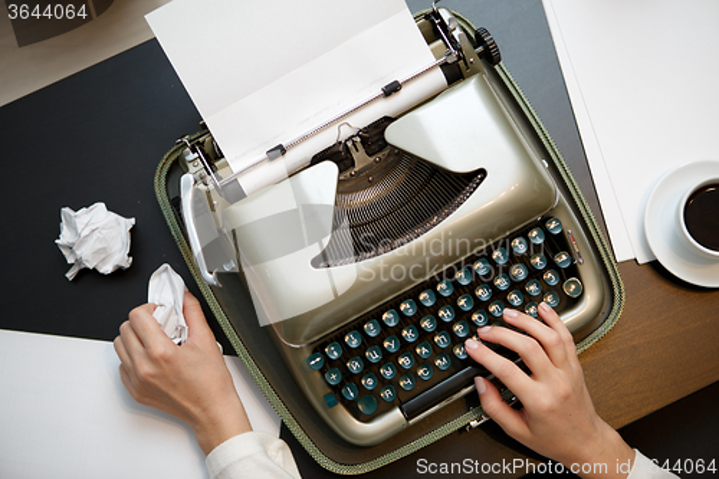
Operator: Before I go further, how long is the typewriter keyboard?
Robot: 26.1 cm
Operator: which one is more distant the crumpled paper in hand at (168, 302) or the typewriter metal case
Robot: The crumpled paper in hand
Operator: gripper aperture needed for the crumpled paper ball at (94, 239)?
Robot: 6.8 cm
Operator: Verify: width of the typewriter metal case > 50 cm? True or false?
Robot: False
Operator: Would a 20 cm slot accommodate the green typewriter trim widthwise? True or false?
Robot: False
Operator: The crumpled paper in hand at (168, 302): how long?
Robot: 7.4 cm
